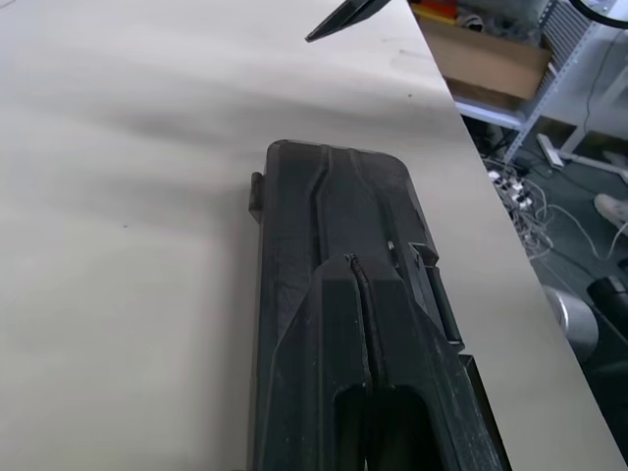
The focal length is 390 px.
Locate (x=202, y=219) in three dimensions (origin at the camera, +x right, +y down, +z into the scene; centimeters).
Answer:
(-5.4, -0.8, 18.6)

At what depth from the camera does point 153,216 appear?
0.178m

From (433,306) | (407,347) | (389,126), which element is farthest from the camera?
(389,126)

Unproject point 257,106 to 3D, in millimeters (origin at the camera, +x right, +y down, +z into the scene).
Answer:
(-39, -90, 266)

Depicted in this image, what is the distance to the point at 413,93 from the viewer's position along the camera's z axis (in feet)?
1.136

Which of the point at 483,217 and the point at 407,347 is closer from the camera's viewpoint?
the point at 407,347

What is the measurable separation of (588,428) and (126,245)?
0.693ft

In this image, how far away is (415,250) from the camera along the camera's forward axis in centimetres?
16.5

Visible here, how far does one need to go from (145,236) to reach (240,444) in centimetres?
9.5

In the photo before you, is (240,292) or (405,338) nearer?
(405,338)

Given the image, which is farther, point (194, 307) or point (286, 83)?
point (286, 83)

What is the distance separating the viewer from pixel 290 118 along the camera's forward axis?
26.6cm

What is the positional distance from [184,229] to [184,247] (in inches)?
0.42

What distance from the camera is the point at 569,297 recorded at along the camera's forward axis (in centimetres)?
35.9

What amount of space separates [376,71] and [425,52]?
11.4 centimetres

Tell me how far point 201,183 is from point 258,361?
111 millimetres

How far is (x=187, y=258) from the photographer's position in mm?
170

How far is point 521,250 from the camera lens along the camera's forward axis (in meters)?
0.232

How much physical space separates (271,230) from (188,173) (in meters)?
0.071

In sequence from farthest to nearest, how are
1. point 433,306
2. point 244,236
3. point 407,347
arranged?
point 244,236 → point 433,306 → point 407,347

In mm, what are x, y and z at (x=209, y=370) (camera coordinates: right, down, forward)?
(-38, 49, 141)

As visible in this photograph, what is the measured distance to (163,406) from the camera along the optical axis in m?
0.128

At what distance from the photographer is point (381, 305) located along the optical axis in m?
0.068
